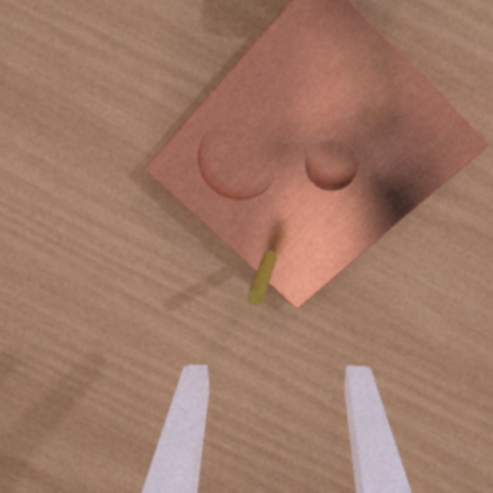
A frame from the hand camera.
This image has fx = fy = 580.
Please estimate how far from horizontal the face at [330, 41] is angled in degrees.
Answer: 0
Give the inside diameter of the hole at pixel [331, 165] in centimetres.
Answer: 1.9
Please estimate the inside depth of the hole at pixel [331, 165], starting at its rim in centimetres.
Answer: 0.9
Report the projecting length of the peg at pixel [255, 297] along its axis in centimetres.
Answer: 3.4
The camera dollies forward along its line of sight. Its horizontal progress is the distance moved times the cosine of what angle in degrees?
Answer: 65
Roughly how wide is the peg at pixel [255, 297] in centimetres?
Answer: 0.6
